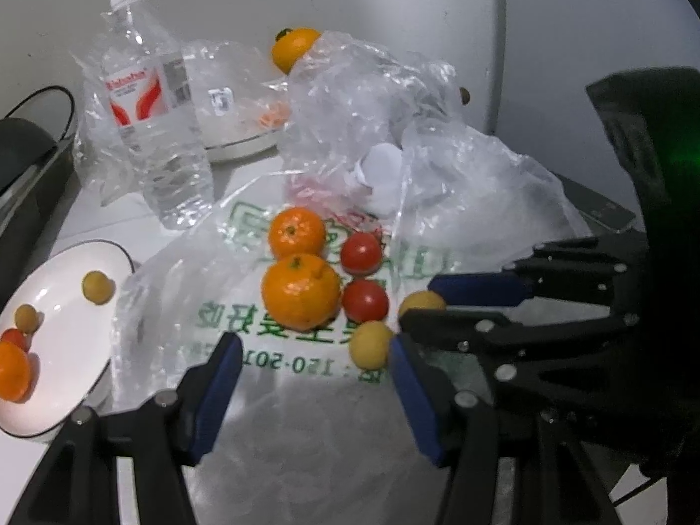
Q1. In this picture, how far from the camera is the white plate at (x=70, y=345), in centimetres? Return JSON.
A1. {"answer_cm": 17.2}

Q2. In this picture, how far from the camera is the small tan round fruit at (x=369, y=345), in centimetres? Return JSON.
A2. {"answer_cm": 14.7}

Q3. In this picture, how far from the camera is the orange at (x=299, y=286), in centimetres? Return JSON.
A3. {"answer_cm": 15.9}

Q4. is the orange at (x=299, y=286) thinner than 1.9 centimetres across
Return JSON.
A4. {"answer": false}

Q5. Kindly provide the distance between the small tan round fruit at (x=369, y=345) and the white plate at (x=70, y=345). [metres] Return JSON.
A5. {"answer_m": 0.215}

